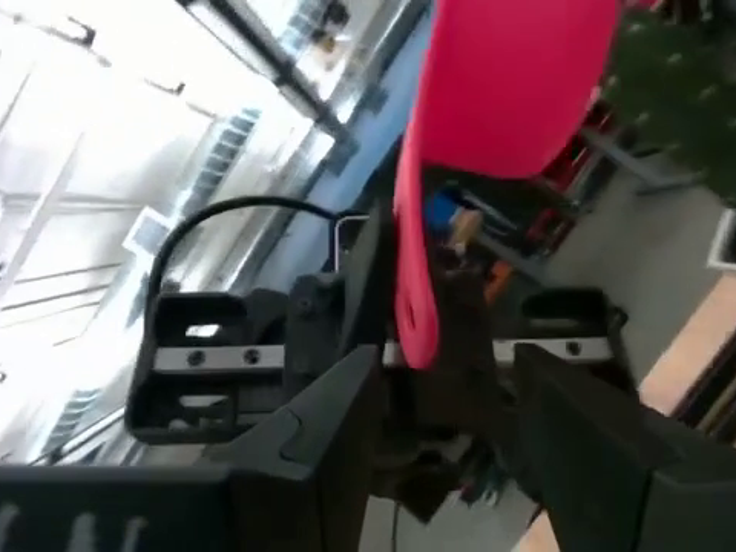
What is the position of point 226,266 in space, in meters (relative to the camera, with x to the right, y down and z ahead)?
(-1.343, -0.094, 4.817)

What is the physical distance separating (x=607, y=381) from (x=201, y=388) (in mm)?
156

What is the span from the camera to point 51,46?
8.076 ft

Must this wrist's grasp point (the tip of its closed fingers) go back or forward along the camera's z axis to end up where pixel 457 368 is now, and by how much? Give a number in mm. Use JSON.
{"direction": "forward", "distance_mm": 38}

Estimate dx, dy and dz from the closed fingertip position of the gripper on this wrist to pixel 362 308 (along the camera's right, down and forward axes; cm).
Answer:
(-1.8, -1.0, 3.2)

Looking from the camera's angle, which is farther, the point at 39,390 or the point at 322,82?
the point at 322,82

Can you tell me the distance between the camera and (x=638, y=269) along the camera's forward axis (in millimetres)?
2678

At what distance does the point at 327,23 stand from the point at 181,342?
460.8cm

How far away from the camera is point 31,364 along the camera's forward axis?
11.705 feet

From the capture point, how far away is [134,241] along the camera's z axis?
146.78 inches

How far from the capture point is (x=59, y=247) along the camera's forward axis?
10.995 ft

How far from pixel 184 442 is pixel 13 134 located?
3.04 metres

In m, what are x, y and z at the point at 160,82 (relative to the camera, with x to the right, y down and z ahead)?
(-1.310, -1.226, 3.217)

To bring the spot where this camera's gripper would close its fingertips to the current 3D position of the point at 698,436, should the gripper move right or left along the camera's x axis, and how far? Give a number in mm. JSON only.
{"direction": "right", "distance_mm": 27}

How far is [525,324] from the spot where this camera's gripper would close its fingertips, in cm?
10.8

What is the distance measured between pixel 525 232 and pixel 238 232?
103.53 inches

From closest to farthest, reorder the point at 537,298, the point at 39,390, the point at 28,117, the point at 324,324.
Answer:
the point at 324,324 < the point at 537,298 < the point at 28,117 < the point at 39,390

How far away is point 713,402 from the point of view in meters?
0.48

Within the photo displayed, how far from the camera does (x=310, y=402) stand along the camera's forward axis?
76 millimetres

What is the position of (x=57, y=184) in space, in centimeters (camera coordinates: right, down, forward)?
(-176.3, -51.9, 291.8)

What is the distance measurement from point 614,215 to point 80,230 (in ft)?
12.14

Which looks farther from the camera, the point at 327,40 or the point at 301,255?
the point at 301,255

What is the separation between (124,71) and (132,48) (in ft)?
0.44

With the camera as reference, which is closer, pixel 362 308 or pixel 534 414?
pixel 534 414

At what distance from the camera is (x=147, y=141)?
3.46 m

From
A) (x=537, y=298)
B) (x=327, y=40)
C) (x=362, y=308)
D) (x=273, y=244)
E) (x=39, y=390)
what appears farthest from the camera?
(x=273, y=244)

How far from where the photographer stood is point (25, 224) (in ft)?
9.73
